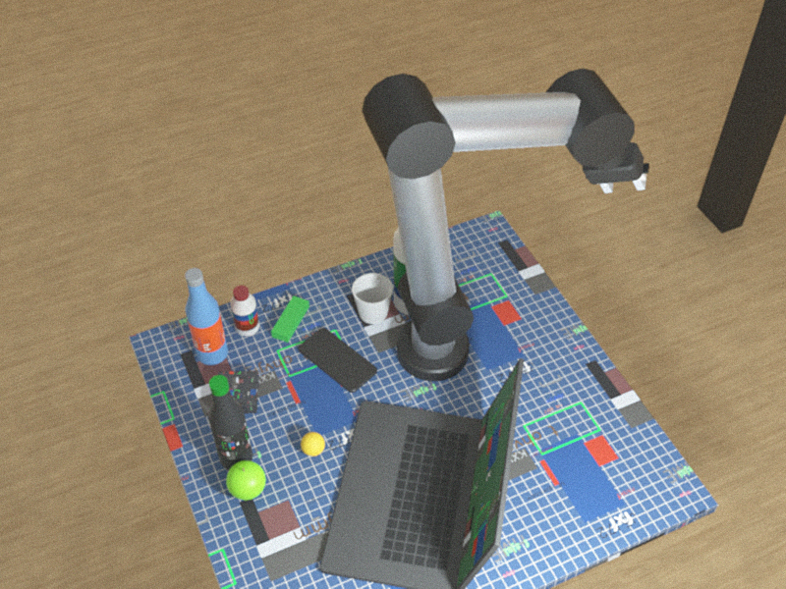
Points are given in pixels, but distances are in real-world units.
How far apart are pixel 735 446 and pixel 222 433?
5.430 ft

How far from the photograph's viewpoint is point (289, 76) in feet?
12.437

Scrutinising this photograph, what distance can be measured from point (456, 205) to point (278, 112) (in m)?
0.805

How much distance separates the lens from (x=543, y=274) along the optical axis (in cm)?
204.0

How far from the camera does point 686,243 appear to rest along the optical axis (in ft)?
10.576

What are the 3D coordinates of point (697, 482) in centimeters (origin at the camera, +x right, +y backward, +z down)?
(53.4, -172.9, 33.0)

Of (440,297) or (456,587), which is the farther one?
(440,297)

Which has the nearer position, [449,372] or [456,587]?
[456,587]

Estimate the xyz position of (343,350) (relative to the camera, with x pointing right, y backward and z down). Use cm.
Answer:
(-9.6, -190.4, 10.9)

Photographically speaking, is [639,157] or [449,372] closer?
[639,157]

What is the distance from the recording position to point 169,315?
3.036 metres

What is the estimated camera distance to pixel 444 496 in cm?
169.9

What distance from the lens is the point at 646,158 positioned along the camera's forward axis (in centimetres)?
348.7

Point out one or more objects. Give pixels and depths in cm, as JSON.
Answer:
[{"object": "cup", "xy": [372, 296], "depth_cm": 197.9}]

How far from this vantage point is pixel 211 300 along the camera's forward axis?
1.788 metres

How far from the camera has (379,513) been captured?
1.678m

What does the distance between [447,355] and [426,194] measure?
17.56 inches

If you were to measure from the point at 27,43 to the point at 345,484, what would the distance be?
292.6 cm
